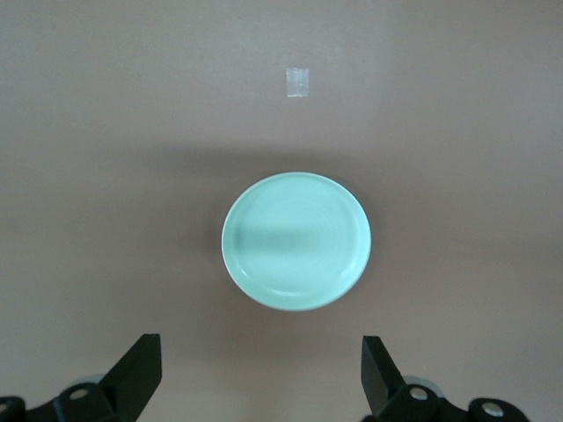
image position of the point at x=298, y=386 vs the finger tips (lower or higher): lower
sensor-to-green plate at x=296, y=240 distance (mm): 437
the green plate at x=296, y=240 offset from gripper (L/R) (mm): 26 to the right
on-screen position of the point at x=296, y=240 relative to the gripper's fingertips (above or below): above
